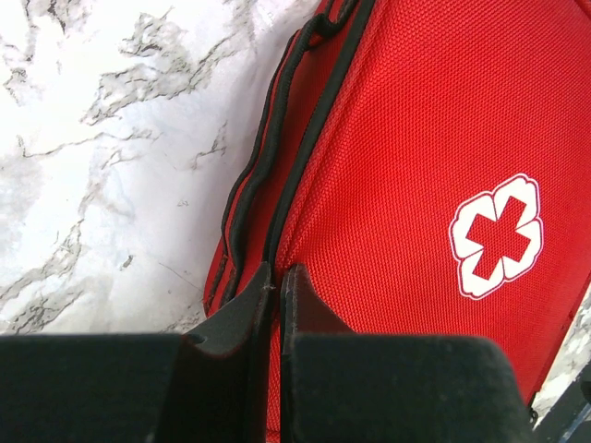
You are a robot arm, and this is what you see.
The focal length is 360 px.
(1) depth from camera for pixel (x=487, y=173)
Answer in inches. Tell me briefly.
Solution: Pixel (x=487, y=173) is at a depth of 6.5 inches.
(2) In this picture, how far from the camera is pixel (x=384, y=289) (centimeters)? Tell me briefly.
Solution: Seen from the camera, pixel (x=384, y=289) lies at a depth of 16.1 centimeters.
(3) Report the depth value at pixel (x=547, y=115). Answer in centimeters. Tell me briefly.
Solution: Looking through the camera, pixel (x=547, y=115) is about 17.3 centimeters away.
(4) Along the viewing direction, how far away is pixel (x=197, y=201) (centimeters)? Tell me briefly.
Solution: Pixel (x=197, y=201) appears at a camera distance of 21.5 centimeters.
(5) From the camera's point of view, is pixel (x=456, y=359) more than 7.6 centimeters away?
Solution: no
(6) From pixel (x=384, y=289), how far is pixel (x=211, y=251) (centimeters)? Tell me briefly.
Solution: The estimated distance from pixel (x=211, y=251) to pixel (x=384, y=289) is 11.4 centimeters.
